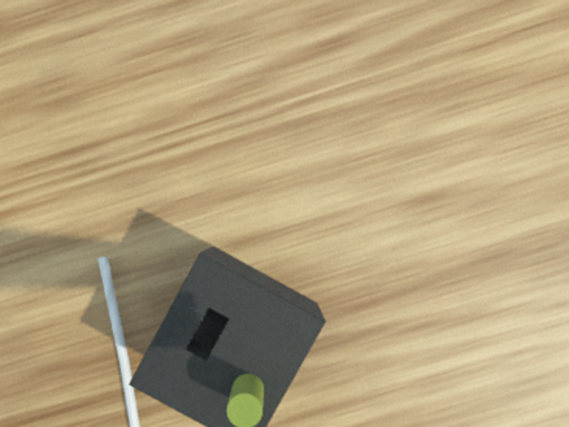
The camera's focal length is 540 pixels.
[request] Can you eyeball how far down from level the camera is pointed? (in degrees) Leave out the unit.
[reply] 89
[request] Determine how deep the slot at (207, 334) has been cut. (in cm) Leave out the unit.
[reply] 2
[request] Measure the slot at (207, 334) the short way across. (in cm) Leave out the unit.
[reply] 1
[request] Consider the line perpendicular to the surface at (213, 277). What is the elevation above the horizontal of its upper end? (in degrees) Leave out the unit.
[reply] 90
